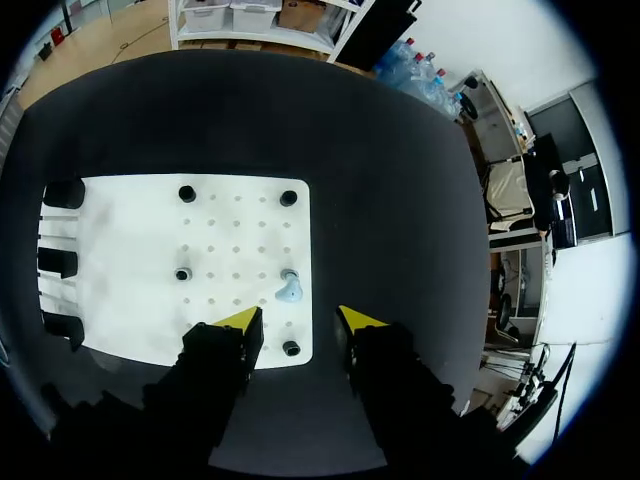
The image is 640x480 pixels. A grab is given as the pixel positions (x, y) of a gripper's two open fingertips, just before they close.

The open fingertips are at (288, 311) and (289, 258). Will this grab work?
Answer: Yes

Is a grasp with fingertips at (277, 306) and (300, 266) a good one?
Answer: Yes

